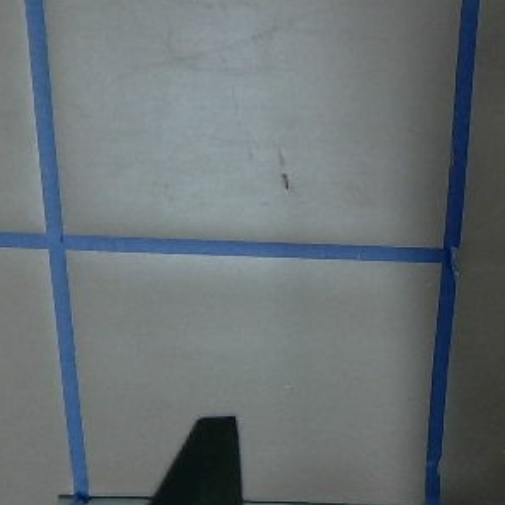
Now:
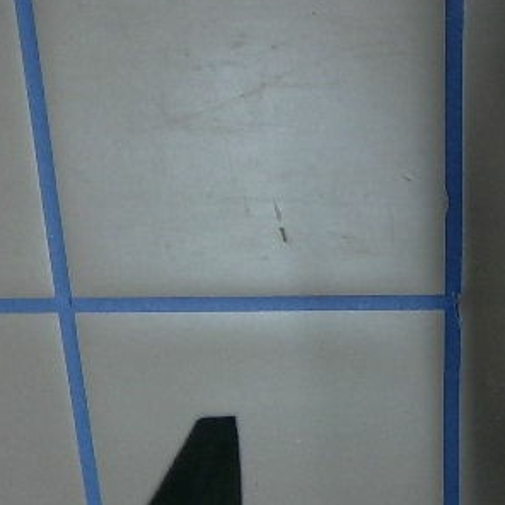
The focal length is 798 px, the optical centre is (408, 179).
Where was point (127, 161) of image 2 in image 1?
[128, 98]
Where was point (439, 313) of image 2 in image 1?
[436, 265]
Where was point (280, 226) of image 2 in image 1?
[283, 172]
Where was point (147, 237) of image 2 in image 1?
[145, 177]
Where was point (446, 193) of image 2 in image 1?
[451, 148]
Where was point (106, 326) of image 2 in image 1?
[97, 265]
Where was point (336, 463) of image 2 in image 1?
[323, 409]
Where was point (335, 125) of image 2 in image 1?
[345, 73]
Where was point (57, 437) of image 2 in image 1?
[40, 375]
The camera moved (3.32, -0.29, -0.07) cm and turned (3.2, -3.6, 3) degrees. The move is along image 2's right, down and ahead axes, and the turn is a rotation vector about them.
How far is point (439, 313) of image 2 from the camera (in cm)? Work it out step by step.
Match in image 1: (436, 265)
Lens distortion: small
With the camera's turn undone = (436, 265) rotated by (-3.2, 3.6, -3) degrees = (492, 308)
Shift in x = 492 - 439 = 53 px
Pixels from centre = 492 - 408 = 84 px
Depth = (focal length * move right - pixels from centre * move ahead) / shift = (798 * 3.32 - 84 * (-0.07)) / 53 = (2649.36 - (-5.88)) / 53 = 2655.24 / 53 = 50.1 cm
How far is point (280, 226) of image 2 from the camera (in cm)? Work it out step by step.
Match in image 1: (283, 172)
Lens distortion: small
With the camera's turn undone = (283, 172) rotated by (-3.2, 3.6, -3) degrees = (335, 222)
Shift in x = 335 - 280 = 55 px
Pixels from centre = 335 - 408 = -73 px
Depth = (focal length * move right - pixels from centre * move ahead) / shift = (798 * 3.32 - (-73) * (-0.07)) / 55 = (2649.36 - 5.11) / 55 = 2644.25 / 55 = 48.1 cm
